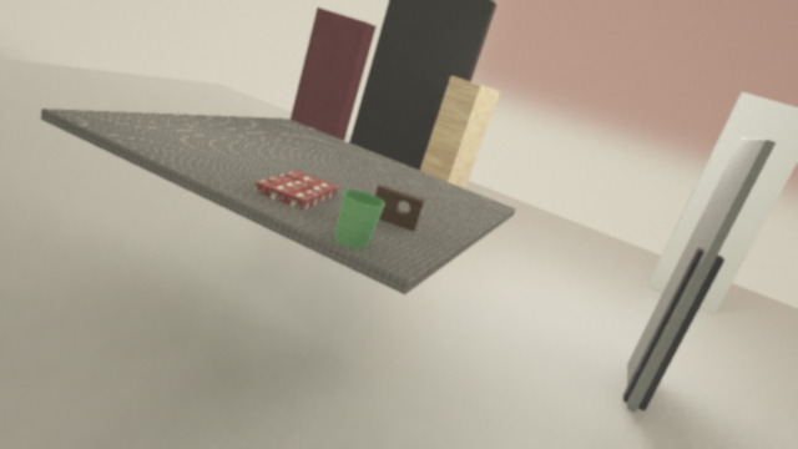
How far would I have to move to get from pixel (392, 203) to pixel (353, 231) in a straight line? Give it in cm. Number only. 25.8
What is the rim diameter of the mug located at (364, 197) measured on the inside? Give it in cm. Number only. 8.4
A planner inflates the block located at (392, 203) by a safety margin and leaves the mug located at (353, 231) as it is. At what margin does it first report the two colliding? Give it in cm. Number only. 13.4
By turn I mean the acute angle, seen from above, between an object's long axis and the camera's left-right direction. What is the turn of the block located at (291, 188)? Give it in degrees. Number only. 76
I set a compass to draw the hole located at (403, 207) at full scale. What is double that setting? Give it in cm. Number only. 3.3
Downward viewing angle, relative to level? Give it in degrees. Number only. 17
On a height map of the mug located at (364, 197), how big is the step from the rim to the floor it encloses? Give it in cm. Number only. 9.7
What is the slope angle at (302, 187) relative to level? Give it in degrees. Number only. 1
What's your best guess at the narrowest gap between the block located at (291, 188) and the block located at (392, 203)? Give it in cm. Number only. 11.8
